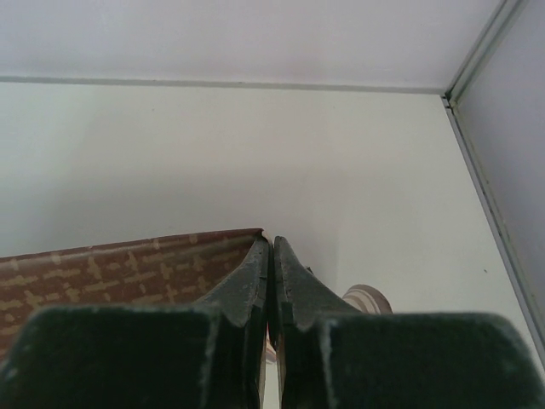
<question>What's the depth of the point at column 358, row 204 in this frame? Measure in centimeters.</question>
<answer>Roughly 54.9 cm from the viewpoint.</answer>
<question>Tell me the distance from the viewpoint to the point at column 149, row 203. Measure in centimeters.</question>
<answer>Roughly 53.3 cm.</answer>
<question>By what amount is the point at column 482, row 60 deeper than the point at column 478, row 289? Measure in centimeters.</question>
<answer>The gap is 16.0 cm.</answer>
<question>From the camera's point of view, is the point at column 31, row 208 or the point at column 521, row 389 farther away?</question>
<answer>I'd go with the point at column 31, row 208.</answer>
